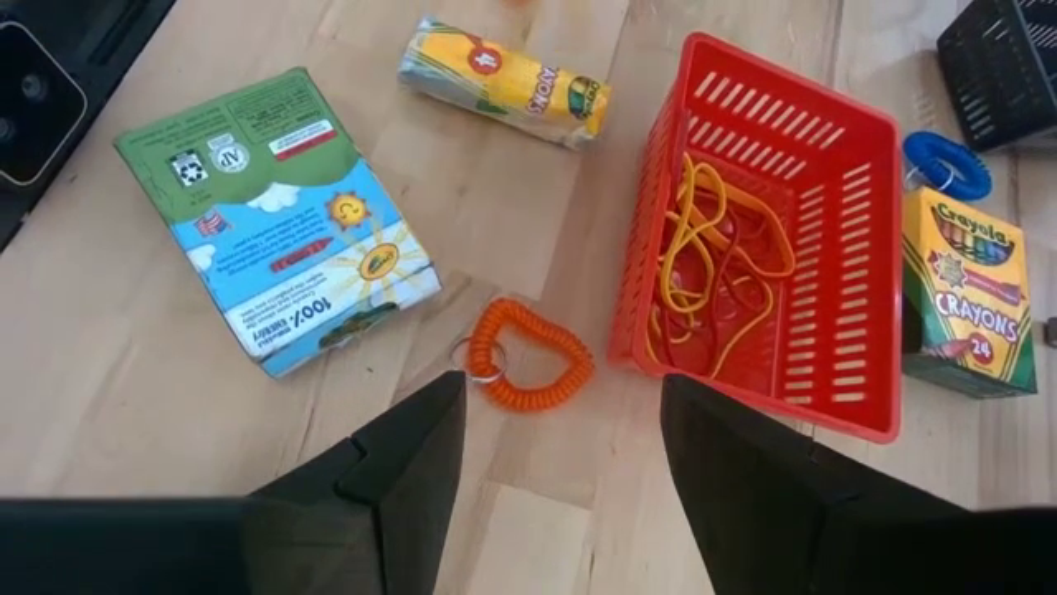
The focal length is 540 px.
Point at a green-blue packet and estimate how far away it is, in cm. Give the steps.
Location: (278, 209)
Edges: (208, 101), (356, 335)
Size in the image = √((356 - 208)² + (335 - 101)²) = 277 px
True size ≈ 10.3 cm
Distance = focal length · true size / size in the image = 540 · 10.3 / 277 = 20.1 cm
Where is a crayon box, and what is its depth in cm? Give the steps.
Location: (968, 298)
Edges: (965, 204), (971, 396)
Size in the image = √((971 - 965)² + (396 - 204)²) = 192 px
True size ≈ 10.4 cm
Distance = focal length · true size / size in the image = 540 · 10.4 / 192 = 29.2 cm
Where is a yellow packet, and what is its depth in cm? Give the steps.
Location: (502, 75)
Edges: (407, 49), (602, 122)
Size in the image = √((602 - 407)² + (122 - 49)²) = 208 px
True size ≈ 9.2 cm
Distance = focal length · true size / size in the image = 540 · 9.2 / 208 = 23.9 cm
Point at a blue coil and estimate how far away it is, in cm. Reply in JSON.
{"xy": [947, 162], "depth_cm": 32.4}
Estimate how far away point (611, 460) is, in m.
0.231
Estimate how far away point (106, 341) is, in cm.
19.5
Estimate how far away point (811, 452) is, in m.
0.071
